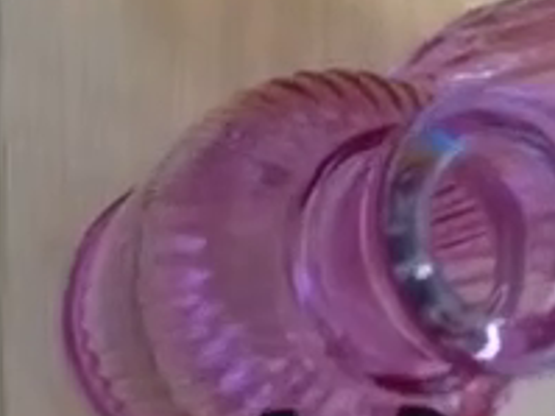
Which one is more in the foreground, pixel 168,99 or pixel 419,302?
pixel 419,302
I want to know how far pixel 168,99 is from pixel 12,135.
3.7 centimeters
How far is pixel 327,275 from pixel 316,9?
13.0 centimeters
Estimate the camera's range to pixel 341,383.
11.8 centimeters
